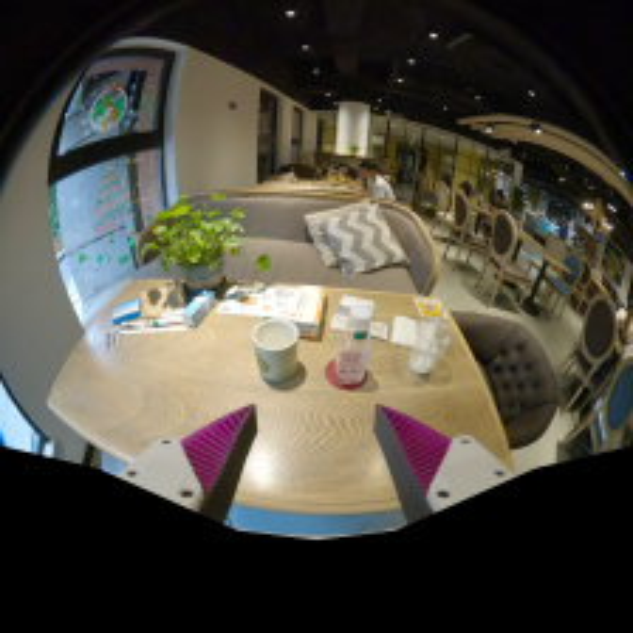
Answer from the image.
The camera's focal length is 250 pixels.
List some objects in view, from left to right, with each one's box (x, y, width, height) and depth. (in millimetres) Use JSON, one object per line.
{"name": "blue and white box", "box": [113, 300, 28, 25], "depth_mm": 572}
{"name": "green potted plant", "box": [141, 195, 130, 96], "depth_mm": 563}
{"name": "blue and white box", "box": [184, 291, 31, 37], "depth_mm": 575}
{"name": "gray sofa", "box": [189, 192, 252, 102], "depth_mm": 1530}
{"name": "white ceramic mug", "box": [252, 316, 48, 65], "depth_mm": 497}
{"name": "gray chevron pillow", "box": [319, 206, 91, 68], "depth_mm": 1300}
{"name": "clear plastic bottle", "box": [336, 305, 37, 79], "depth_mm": 430}
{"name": "clear glass cup", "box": [410, 316, 42, 60], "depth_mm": 454}
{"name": "wooden dining chair", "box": [432, 181, 20, 56], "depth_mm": 3188}
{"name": "wooden dining chair", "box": [444, 192, 45, 76], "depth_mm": 2455}
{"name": "wooden dining chair", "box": [475, 209, 56, 102], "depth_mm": 1736}

